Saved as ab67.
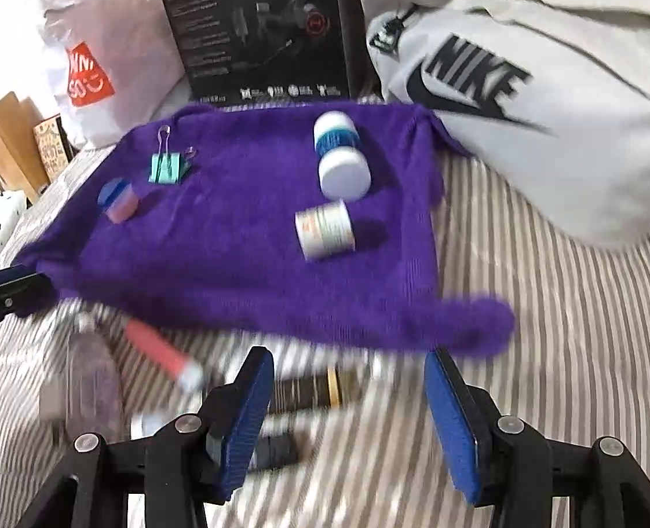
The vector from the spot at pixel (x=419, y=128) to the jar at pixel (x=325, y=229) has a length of 11.9 cm.
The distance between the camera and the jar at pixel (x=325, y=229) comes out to 20.8 cm.
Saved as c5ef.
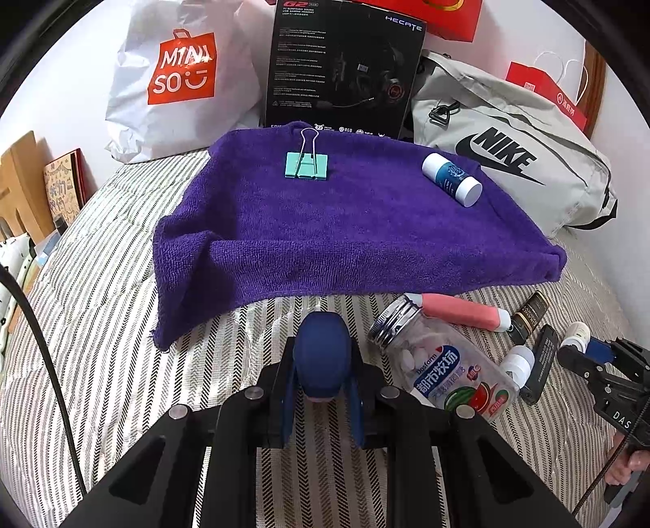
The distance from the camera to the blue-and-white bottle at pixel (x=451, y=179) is 24.1 cm.
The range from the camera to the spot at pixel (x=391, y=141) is 26.8 cm.
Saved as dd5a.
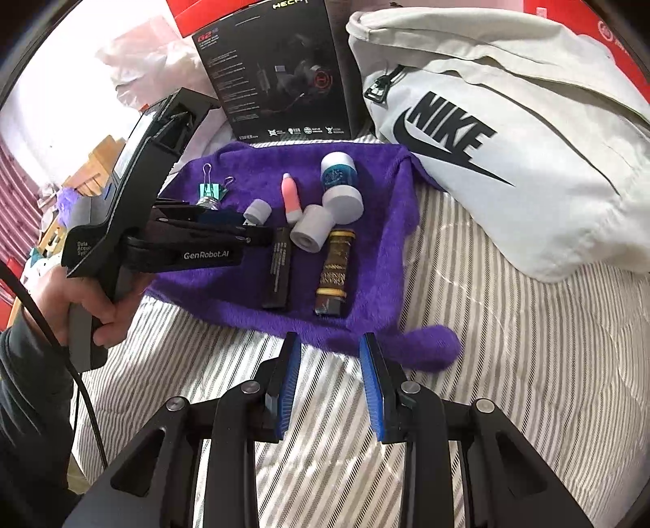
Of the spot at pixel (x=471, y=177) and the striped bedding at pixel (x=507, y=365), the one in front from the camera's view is the striped bedding at pixel (x=507, y=365).
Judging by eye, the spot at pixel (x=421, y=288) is 18.5 cm from the camera.
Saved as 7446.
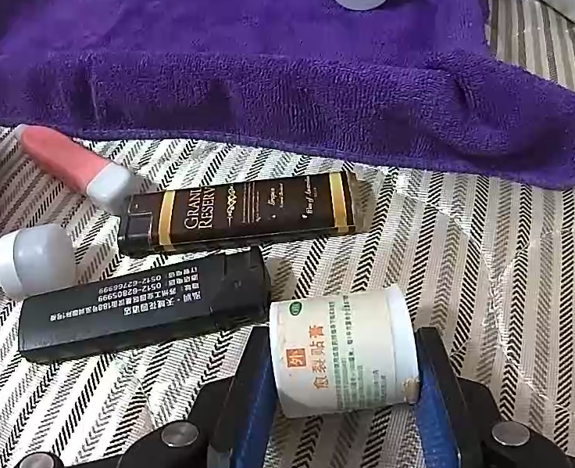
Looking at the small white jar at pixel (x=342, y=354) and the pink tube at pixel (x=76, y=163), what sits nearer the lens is the small white jar.
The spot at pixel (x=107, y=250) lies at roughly 15.7 cm from the camera.
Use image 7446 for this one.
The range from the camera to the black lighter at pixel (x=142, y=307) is 12.8 cm.
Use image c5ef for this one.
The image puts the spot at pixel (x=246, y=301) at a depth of 13.8 cm.
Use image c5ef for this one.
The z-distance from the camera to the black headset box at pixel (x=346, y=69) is 24.8 cm.
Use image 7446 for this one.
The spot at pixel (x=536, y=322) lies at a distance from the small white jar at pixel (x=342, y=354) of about 6.4 cm.
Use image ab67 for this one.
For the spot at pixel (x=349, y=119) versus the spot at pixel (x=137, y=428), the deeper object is the spot at pixel (x=349, y=119).
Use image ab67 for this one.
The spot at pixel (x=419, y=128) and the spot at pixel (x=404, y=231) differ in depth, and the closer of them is the spot at pixel (x=404, y=231).
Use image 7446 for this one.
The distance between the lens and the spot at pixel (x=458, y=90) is 13.6 cm.
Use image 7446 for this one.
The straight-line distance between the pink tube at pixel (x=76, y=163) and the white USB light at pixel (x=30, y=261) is 5.1 cm.
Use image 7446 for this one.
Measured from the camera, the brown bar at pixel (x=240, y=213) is 14.9 cm away.
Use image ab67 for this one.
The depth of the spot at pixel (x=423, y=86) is 25.9 cm.
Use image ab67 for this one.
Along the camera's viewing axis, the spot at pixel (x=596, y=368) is 15.1 cm out.
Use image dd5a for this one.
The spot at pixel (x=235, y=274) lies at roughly 22.2 cm from the camera.
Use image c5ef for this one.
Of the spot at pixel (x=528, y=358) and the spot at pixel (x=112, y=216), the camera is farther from the spot at pixel (x=112, y=216).
